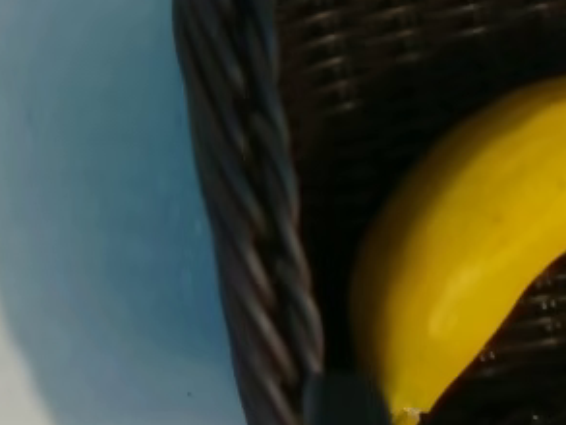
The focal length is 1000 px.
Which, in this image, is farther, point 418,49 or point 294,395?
point 418,49

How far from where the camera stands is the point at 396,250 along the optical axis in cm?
14.6

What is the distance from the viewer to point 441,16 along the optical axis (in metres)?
0.162

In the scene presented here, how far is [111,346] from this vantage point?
0.526ft

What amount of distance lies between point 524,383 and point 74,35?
93 millimetres

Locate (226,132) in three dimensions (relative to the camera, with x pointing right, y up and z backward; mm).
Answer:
(-6, 9, -111)

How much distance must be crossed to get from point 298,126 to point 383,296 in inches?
1.20

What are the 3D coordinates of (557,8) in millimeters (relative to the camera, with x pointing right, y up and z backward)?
(45, 34, -168)

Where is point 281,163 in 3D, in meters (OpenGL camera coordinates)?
(0.000, 0.006, -0.113)

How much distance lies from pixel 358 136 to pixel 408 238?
22mm

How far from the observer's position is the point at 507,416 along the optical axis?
0.172m

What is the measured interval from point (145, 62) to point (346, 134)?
0.113 feet

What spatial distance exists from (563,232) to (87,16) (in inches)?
3.10

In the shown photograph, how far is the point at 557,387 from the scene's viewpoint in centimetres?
17.5

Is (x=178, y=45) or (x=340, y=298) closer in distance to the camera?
(x=178, y=45)

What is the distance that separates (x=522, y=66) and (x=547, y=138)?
0.072ft

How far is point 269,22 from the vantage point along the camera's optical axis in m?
0.110

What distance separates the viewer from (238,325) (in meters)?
0.116

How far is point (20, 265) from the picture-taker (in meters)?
0.154

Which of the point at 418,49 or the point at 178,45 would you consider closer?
the point at 178,45

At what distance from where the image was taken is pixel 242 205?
0.368 feet
